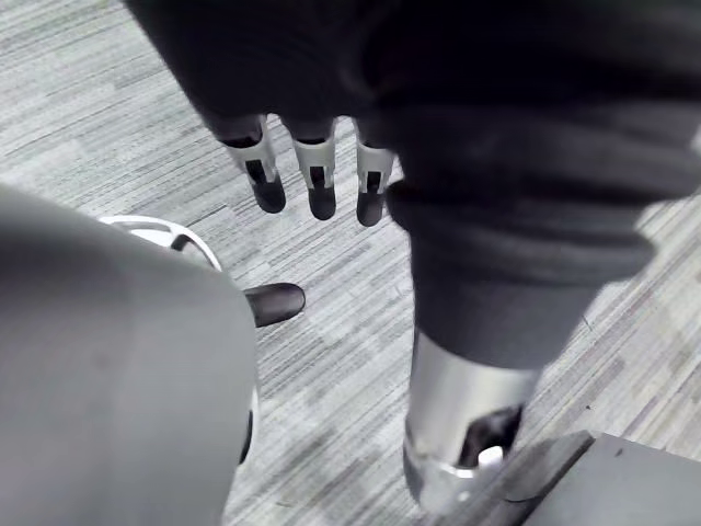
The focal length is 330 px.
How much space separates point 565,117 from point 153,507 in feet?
0.401

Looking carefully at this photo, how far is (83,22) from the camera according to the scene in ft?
1.829

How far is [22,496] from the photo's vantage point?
64mm

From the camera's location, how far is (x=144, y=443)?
3.39 inches

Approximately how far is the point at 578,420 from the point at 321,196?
0.731 meters

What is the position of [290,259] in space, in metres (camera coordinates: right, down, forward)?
(-0.120, -0.029, 0.585)

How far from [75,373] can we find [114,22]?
761 mm

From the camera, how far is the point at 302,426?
0.548 metres

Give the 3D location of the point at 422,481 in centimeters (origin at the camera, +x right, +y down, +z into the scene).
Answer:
(1.6, 5.3, 8.6)

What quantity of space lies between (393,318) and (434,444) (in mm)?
537

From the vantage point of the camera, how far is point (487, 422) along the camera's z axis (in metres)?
0.067

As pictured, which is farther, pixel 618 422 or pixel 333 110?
pixel 618 422

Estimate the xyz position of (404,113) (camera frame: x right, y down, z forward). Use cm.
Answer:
(0.7, -2.6, 5.2)

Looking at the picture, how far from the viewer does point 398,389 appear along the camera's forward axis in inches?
23.23

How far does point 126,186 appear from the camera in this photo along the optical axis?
54.4cm

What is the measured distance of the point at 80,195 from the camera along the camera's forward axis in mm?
529

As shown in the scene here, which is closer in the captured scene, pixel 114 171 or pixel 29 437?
pixel 29 437

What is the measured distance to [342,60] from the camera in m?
0.056

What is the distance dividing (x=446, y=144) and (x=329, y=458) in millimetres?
597

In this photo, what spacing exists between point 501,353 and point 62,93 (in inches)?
30.24

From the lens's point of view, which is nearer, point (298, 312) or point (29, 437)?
point (29, 437)
